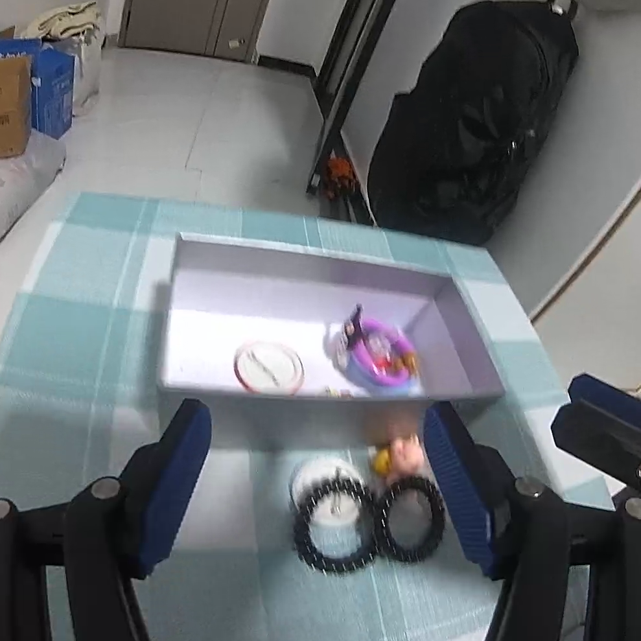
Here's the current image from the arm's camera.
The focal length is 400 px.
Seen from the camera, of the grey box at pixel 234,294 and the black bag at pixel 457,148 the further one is the black bag.
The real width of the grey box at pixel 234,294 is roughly 4.5 in.
